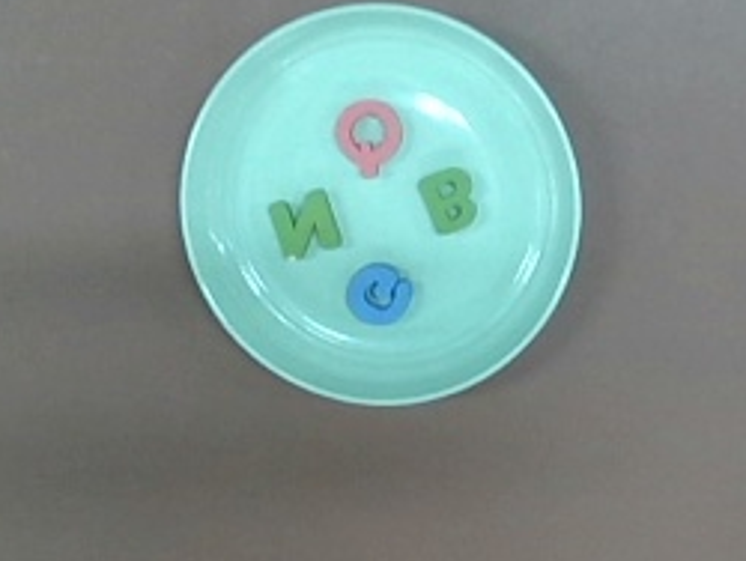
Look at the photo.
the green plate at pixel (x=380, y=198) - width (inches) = 7.7
